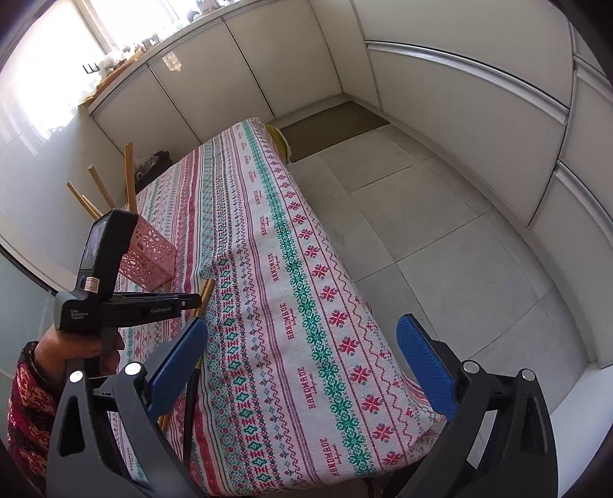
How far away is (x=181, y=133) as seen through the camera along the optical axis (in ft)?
3.310

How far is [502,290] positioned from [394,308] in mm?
296

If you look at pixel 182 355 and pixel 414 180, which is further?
pixel 414 180

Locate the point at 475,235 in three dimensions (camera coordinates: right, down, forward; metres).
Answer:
(0.475, -0.050, 0.521)

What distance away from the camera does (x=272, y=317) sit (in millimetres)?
247

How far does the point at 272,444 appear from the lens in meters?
0.167

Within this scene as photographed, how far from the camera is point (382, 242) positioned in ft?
2.028

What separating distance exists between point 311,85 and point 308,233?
1135mm

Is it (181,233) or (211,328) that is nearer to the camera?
(211,328)

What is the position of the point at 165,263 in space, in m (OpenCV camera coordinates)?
(-0.222, 0.017, 0.338)

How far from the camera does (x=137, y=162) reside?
3.263 ft

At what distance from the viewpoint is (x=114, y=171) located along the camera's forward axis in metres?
0.855

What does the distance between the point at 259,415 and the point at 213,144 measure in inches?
25.44

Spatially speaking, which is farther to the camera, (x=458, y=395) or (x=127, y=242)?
(x=127, y=242)

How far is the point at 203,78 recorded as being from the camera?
32.69 inches

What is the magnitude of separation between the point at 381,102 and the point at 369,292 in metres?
0.794

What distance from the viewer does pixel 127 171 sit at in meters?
0.269
